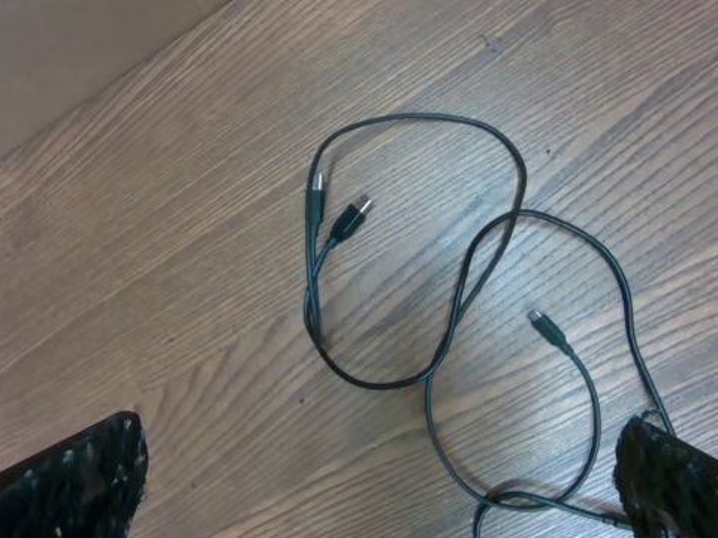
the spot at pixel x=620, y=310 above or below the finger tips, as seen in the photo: above
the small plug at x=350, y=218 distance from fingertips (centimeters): 29.2
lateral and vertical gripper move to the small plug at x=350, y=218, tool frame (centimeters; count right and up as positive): [-2.8, -5.8]
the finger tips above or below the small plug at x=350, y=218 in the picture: below
